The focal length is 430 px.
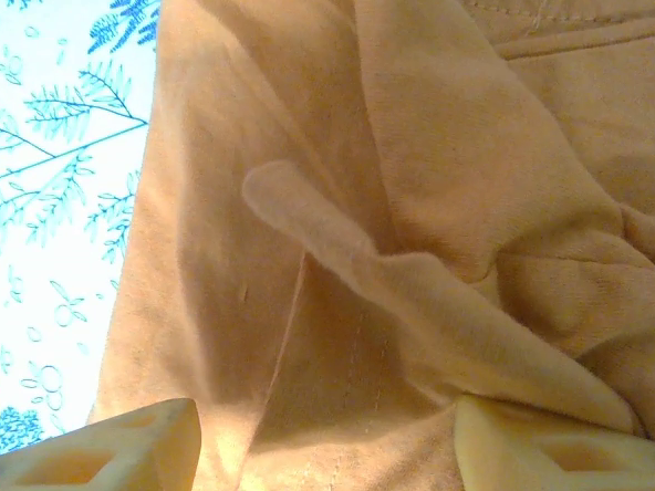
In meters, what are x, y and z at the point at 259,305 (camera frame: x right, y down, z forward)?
(-0.017, 0.015, 0.109)

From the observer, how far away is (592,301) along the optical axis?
0.267 feet

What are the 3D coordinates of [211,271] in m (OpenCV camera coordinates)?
(-0.030, 0.007, 0.112)

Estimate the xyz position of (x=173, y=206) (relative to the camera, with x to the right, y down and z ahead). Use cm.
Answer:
(-4.3, -1.1, 12.1)

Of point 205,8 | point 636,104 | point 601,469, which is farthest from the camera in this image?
point 205,8

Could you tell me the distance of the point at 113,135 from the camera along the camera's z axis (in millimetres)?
142

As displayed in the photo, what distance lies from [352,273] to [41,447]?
6.2cm

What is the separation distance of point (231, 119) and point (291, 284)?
4.5 centimetres

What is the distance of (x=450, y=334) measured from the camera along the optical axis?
80mm

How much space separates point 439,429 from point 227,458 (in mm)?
56

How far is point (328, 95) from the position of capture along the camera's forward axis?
0.10m

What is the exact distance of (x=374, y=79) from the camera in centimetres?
9.5

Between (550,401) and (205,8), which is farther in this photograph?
(205,8)

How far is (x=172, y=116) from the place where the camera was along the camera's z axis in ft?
0.39

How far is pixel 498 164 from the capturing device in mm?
88

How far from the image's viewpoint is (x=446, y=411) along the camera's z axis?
94 mm

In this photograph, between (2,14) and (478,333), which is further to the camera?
(2,14)

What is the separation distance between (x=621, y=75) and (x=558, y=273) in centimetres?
4.4

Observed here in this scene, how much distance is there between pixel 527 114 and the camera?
3.49 inches

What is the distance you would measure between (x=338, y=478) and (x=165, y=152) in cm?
9.8

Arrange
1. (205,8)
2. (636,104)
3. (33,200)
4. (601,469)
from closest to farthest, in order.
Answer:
(601,469) < (636,104) < (205,8) < (33,200)

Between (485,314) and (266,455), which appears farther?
(266,455)
